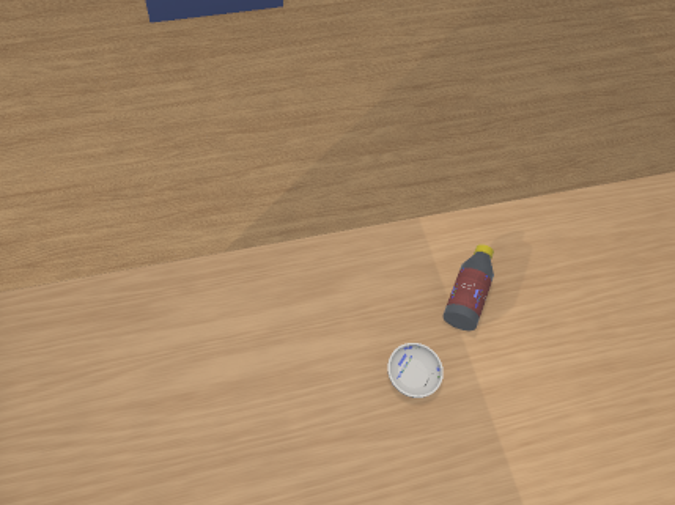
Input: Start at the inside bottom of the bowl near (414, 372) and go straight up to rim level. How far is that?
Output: 0.8 inches
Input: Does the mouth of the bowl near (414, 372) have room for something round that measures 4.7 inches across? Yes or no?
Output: no
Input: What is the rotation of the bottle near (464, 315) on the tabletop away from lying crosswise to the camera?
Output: 67°
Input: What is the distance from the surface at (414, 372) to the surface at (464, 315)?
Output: 4.6 inches
